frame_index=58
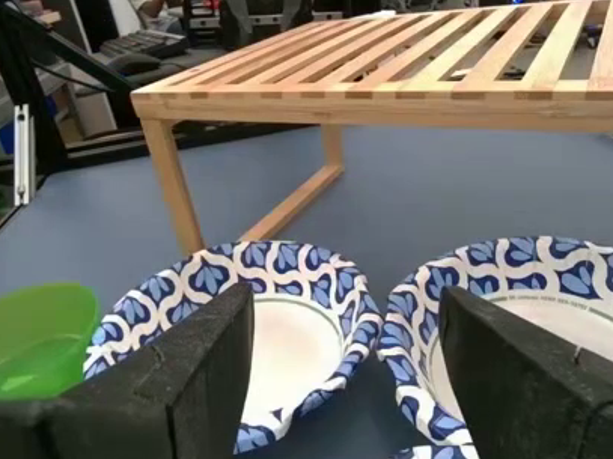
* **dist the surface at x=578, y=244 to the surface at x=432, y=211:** 188 mm.
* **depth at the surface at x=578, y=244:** 303 mm.
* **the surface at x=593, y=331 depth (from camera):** 288 mm.
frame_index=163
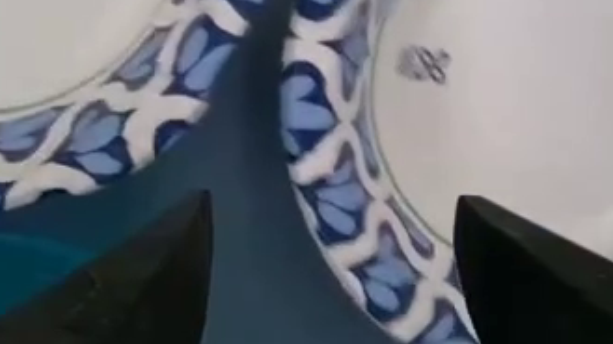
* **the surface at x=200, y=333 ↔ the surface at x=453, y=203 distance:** 130 mm.
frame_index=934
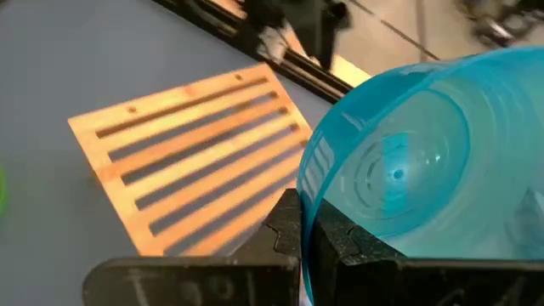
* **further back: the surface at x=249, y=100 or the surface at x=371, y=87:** The surface at x=249, y=100.
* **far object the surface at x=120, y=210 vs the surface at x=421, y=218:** The surface at x=120, y=210.
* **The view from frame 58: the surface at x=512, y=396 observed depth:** 77 mm.
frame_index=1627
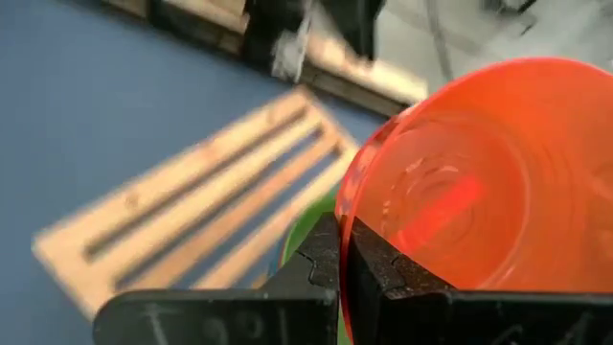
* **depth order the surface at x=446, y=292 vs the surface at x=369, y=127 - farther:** The surface at x=369, y=127.
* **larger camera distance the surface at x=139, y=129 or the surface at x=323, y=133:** The surface at x=139, y=129.
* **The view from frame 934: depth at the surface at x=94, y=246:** 370 mm.
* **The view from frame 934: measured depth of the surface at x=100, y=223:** 384 mm.
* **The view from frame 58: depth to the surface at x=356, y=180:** 578 mm.
